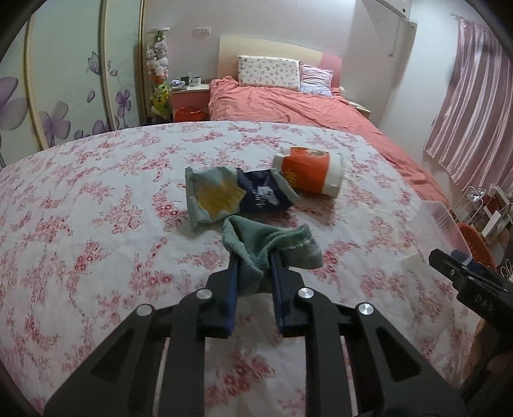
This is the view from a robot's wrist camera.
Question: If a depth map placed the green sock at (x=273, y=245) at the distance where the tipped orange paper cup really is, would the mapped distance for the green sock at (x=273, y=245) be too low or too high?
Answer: too high

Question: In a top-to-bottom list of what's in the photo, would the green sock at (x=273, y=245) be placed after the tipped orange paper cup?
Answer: yes

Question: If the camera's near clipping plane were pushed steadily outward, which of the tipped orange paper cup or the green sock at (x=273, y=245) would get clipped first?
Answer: the green sock

